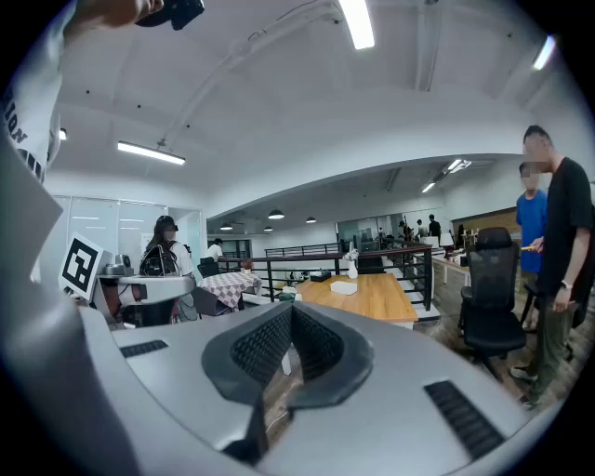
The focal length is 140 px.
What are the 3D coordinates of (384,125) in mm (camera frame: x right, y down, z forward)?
(1352, -1657, 1583)

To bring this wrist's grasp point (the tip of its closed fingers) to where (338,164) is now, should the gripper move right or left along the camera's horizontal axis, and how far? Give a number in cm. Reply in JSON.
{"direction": "right", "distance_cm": 67.0}

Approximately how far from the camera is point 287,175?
2354 mm

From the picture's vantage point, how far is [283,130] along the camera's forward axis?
240.8 cm

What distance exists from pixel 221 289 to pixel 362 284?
1.698 m

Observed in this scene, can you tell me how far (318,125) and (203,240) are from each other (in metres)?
3.789

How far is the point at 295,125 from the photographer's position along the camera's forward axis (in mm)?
2283

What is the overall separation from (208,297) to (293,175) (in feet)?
7.160

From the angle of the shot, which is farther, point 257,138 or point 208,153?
point 208,153

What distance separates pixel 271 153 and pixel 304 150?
2.345ft

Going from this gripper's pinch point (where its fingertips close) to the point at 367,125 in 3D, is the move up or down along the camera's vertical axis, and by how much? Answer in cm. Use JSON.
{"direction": "up", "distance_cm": 173.4}

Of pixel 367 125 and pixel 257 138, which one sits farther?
pixel 257 138

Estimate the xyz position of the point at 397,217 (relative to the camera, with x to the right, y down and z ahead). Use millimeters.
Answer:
(4215, -730, 5003)

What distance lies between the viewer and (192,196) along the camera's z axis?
3.258 metres

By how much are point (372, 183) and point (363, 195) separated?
2.123 ft

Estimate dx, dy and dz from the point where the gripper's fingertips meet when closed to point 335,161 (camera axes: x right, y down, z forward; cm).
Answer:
(62.4, -117.7, 185.3)

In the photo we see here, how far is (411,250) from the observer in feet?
4.934

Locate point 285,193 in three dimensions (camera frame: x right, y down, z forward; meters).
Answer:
(-0.162, -0.750, 2.507)

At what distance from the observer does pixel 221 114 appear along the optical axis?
2.074 m

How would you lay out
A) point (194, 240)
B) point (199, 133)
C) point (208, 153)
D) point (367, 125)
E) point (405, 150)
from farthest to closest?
point (194, 240) → point (208, 153) → point (199, 133) → point (367, 125) → point (405, 150)

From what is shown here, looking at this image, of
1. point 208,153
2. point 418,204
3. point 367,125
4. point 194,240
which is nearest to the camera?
point 367,125

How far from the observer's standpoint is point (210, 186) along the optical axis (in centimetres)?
361.4

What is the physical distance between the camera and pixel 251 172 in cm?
279.6

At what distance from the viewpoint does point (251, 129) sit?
262.3cm

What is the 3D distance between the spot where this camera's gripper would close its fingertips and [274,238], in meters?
6.899

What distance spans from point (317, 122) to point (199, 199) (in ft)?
11.351
